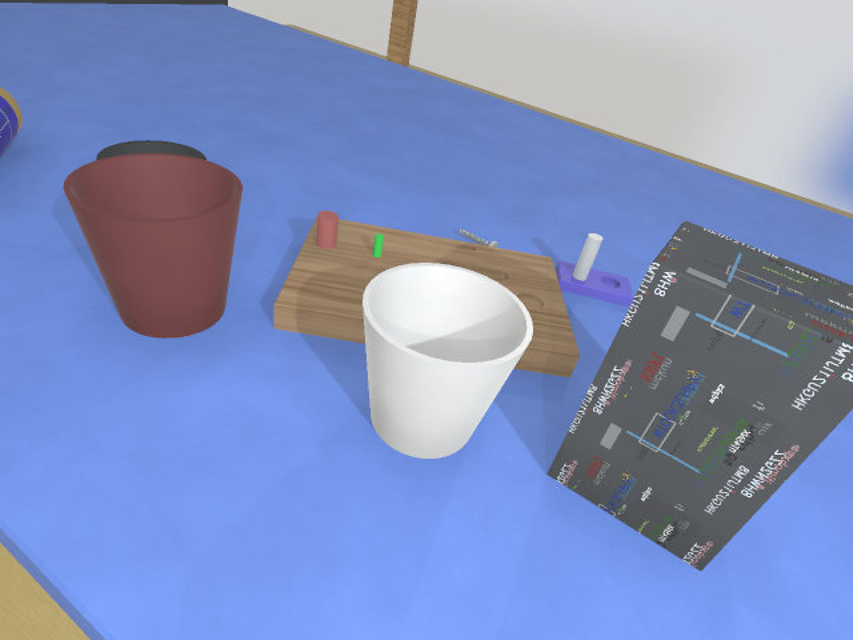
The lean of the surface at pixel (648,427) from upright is 0°.
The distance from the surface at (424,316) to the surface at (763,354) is 0.16 metres.
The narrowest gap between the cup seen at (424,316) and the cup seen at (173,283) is 0.09 metres.
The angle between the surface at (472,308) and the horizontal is 80°.
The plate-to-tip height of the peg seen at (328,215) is 0.02 metres.
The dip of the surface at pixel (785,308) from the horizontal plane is 0°.
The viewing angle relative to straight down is 54°.
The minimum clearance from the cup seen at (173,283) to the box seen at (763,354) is 0.20 metres.
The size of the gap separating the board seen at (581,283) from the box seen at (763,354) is 0.14 metres.
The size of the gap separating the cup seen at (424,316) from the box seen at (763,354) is 0.03 metres.
